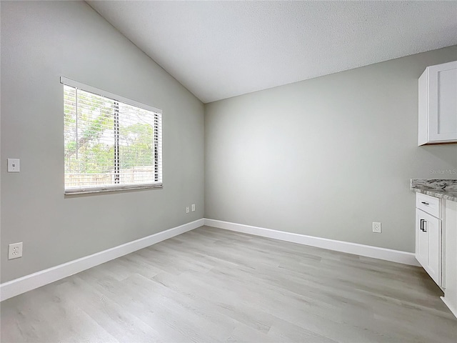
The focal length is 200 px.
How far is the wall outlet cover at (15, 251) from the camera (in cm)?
178.5
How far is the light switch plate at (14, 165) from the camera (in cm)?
177.5
